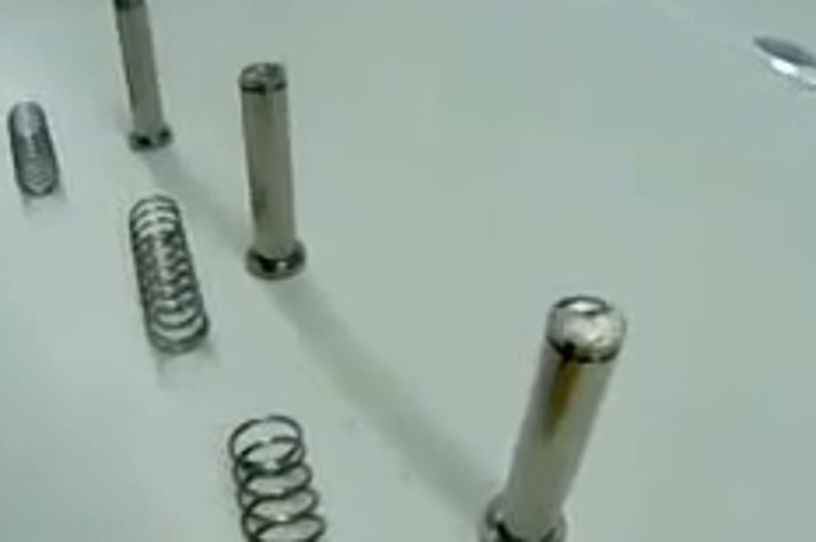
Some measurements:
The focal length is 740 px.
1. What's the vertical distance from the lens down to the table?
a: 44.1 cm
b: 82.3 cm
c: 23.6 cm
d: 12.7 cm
d
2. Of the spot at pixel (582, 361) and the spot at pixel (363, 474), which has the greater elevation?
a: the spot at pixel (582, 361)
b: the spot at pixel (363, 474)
a
